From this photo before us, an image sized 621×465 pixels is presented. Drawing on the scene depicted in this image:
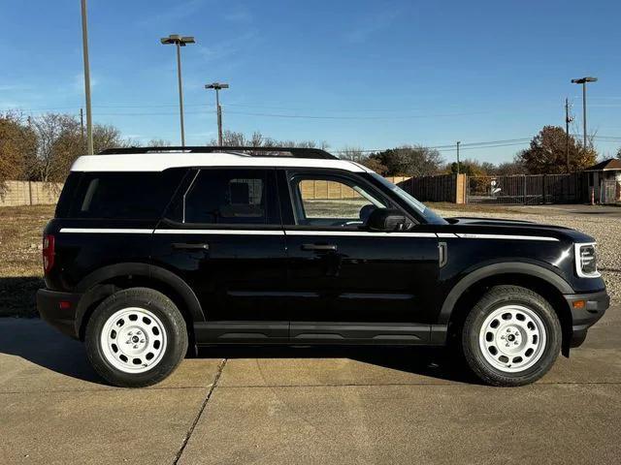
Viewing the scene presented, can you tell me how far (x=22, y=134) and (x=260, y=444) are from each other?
51.7 metres

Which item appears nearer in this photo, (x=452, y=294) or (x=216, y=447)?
(x=216, y=447)

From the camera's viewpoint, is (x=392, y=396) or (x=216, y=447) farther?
(x=392, y=396)

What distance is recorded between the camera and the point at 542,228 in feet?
15.5

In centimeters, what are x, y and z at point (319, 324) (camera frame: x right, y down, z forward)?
(8, 75, 448)

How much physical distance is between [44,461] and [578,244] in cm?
422

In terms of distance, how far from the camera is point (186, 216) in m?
4.57

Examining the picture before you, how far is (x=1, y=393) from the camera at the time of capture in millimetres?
4512

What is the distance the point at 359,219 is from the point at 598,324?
11.7ft

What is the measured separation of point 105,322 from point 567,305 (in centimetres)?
379

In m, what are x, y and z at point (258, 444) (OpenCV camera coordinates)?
(-0.34, 1.39, 3.57)

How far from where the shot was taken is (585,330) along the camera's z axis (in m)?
4.50

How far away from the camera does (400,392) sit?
14.5ft

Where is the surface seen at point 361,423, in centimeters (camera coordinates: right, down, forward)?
(36, 135, 385)

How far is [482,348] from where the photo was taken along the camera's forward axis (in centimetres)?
447

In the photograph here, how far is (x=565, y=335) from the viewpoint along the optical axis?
459 centimetres

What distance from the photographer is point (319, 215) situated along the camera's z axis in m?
5.00

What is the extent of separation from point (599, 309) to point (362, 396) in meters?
2.08

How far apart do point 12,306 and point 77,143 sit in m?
50.4

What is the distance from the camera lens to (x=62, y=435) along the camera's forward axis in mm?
3719
